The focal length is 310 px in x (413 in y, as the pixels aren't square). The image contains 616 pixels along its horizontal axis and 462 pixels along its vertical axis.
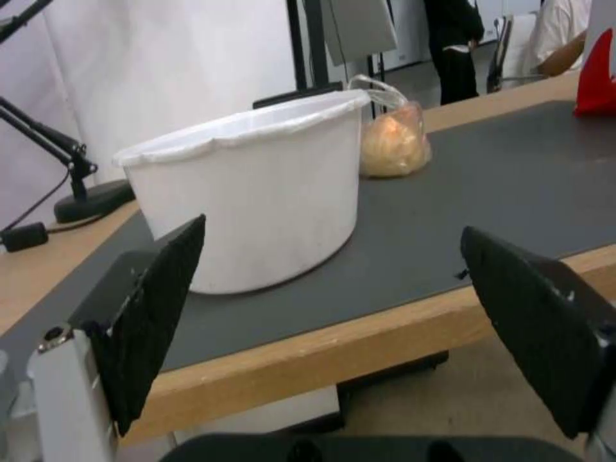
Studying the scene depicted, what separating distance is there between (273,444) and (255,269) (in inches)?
7.57

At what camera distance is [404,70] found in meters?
2.91

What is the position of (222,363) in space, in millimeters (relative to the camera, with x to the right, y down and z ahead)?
(-55, 64, 200)

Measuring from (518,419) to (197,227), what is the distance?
117.8 centimetres

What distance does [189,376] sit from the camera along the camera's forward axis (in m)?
0.20

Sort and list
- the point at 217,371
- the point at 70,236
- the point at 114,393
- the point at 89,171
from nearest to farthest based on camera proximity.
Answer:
the point at 114,393, the point at 217,371, the point at 70,236, the point at 89,171

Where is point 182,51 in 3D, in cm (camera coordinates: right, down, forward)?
(-30.0, -32.4, 74.4)

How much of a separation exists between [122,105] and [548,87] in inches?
39.92

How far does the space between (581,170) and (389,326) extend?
265mm

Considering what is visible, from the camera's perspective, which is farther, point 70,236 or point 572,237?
point 70,236

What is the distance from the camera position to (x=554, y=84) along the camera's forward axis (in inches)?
29.16

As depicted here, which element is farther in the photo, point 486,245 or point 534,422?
point 534,422

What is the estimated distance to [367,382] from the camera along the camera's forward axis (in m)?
1.17

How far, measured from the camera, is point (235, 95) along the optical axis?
0.78 metres

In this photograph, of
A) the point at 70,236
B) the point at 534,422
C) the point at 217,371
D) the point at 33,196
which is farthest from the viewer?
the point at 534,422

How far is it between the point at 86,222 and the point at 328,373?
526mm

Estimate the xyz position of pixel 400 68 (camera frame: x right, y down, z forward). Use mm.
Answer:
(842, -1118, 2853)

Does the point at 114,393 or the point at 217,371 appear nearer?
the point at 114,393

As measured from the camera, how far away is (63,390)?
6.4 cm

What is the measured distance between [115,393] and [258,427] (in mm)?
1081

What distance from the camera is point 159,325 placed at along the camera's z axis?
0.09 metres

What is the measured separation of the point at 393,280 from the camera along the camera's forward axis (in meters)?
0.23

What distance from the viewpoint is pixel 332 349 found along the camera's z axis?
0.653ft
